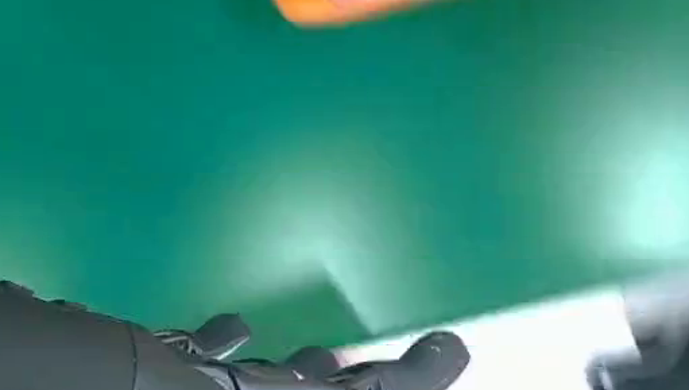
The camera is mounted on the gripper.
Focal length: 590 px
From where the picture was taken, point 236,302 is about 51.8 cm away.
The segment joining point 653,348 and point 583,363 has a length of 8.8 cm.
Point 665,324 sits 67.8 cm from the camera.
